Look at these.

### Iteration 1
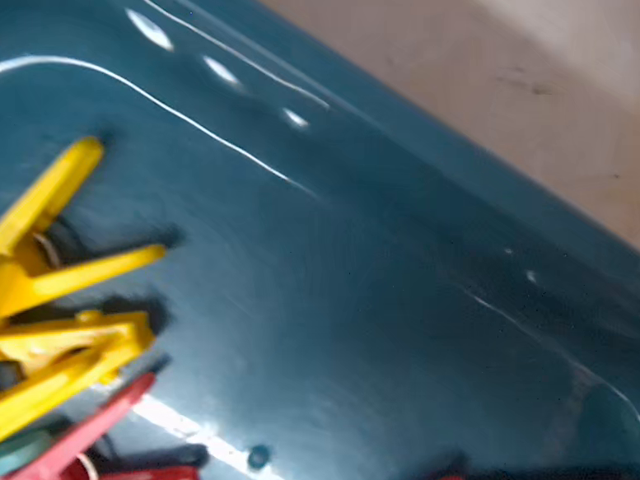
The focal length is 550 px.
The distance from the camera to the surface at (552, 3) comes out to 14 centimetres.
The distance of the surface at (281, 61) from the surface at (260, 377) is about 9 centimetres.

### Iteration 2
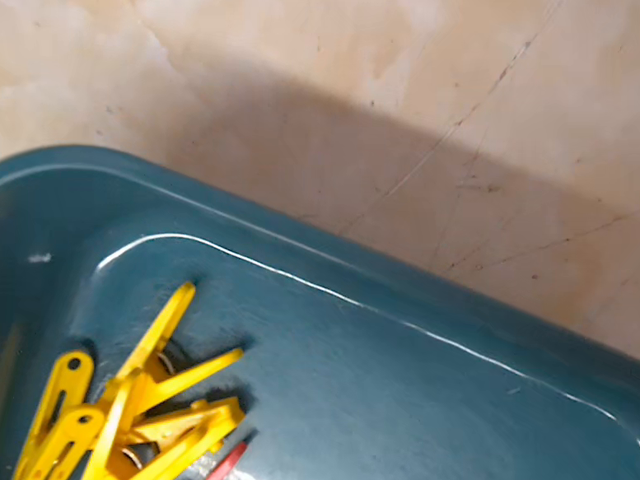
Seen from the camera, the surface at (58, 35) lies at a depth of 21 centimetres.
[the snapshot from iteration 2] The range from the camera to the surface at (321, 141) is 20 centimetres.

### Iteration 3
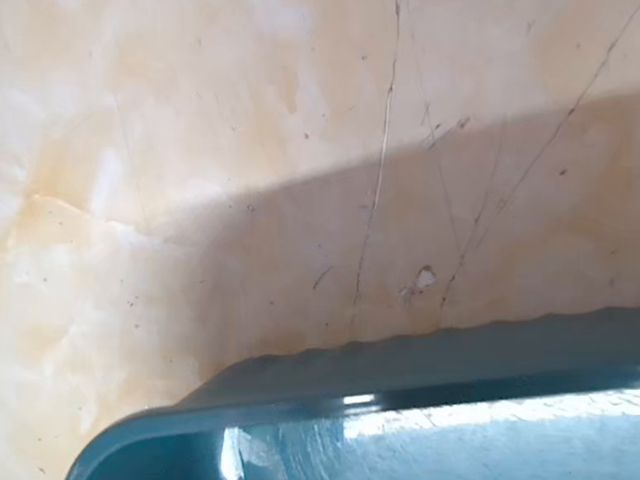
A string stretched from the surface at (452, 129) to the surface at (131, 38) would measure 11 centimetres.
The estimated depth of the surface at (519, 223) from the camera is 17 centimetres.
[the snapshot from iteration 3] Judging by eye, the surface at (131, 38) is 19 centimetres from the camera.

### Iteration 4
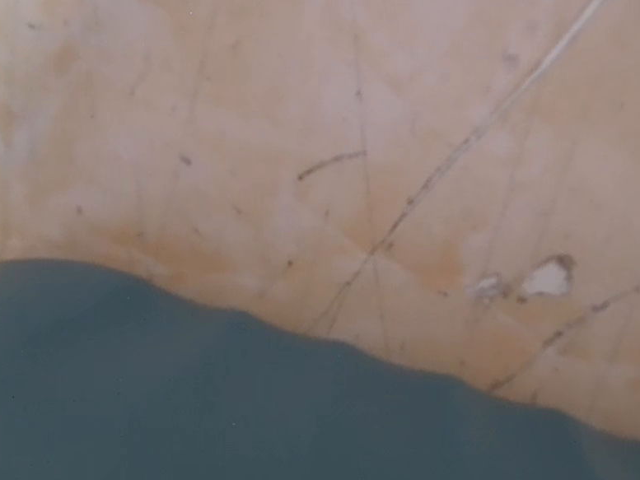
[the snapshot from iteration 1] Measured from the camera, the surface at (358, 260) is 14 centimetres away.
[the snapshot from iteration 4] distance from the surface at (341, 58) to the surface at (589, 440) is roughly 6 centimetres
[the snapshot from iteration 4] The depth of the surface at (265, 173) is 8 centimetres.
